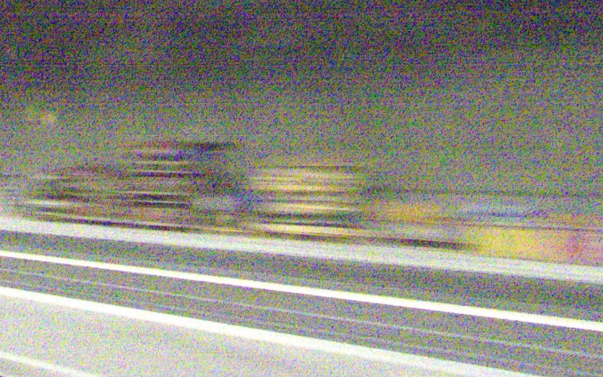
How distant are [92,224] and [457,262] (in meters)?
6.26

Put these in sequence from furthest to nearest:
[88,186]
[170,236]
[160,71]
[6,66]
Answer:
[6,66] → [160,71] → [88,186] → [170,236]

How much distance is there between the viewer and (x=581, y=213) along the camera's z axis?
9.43 meters

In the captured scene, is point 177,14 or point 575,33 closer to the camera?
point 575,33

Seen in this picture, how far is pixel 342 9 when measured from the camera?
33.7ft

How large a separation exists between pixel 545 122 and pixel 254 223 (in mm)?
4469

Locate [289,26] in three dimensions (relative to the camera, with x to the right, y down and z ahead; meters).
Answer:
(-0.22, -2.61, 10.73)

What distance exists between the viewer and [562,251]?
825cm

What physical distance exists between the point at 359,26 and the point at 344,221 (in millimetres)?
3070

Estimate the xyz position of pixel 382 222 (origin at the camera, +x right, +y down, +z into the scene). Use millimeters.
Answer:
(1091, 443, 9313)

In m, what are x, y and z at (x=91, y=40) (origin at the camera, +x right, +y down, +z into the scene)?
(-4.24, -2.86, 12.42)

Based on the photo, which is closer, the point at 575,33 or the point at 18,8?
the point at 575,33

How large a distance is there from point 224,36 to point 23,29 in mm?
4941

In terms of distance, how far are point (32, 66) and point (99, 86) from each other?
193cm

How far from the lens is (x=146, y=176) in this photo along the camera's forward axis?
34.8 feet

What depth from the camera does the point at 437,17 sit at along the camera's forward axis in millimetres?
9837

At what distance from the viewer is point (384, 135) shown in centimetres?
1057

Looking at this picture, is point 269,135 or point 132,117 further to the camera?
point 132,117

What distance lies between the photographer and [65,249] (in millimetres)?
9036

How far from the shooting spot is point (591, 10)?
909 cm

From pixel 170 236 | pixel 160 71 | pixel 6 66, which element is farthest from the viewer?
pixel 6 66

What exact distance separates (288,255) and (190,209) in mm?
2310

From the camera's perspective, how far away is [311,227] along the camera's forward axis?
9.57 meters
